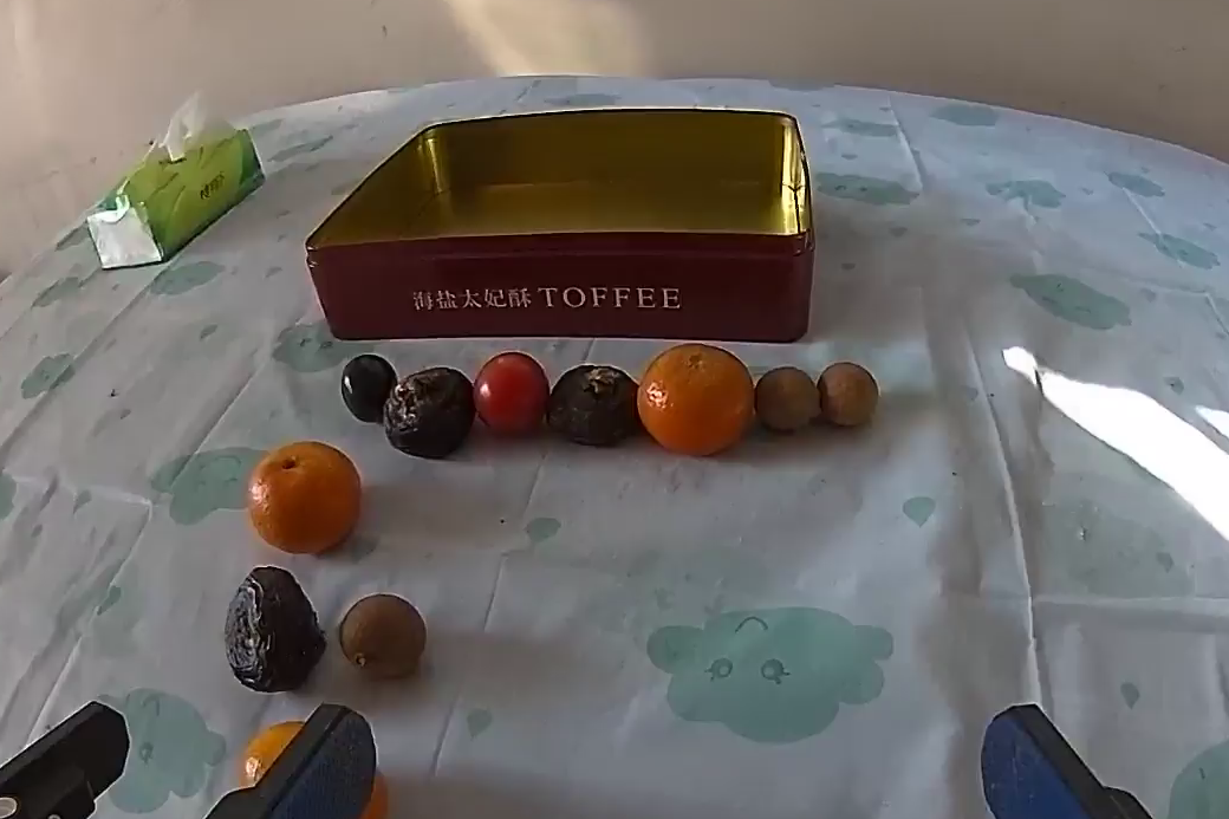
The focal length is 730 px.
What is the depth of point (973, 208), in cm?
40.6
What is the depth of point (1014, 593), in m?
0.21
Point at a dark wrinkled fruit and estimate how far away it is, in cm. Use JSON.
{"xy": [272, 639], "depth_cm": 18.5}
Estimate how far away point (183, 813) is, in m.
0.17
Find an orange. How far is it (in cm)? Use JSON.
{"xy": [698, 395], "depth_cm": 24.6}
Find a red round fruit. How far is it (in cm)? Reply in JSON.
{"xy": [508, 389], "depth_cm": 25.7}
